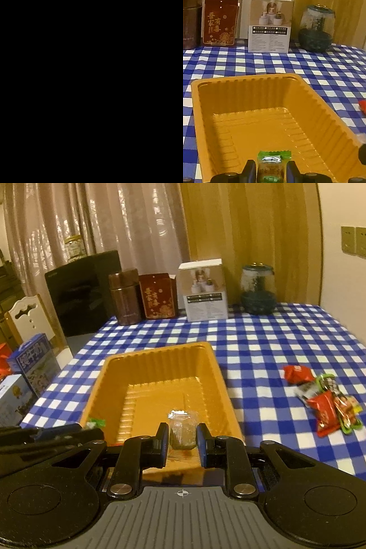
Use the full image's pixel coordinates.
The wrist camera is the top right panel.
**Depth of the white box at 270,21 from the viewer (mm)? Just the number.**
630

**From this vantage point, how far off is the orange tray at 249,83 (mm)? Just the number.**
394

**Could you estimate how far the brown canister at 185,18 is from the camera (mm)? Just the number.**
592

**From the camera's point of view, is the red box at 220,21 more than 300 millimetres away?**
Yep.

**How far is the green-wrapped snack at 272,169 from me, looking through this camera (mm)? Just the number.**
140

**Is the distance from the camera to the surface at 240,80 greater than the distance to the surface at 332,106?**
Nope.

**How far off is the surface at 364,136 from whoever took this picture (mm)? Just the number.**
382

**Camera-to-surface at 309,9 range (mm)? Just the number.**
679

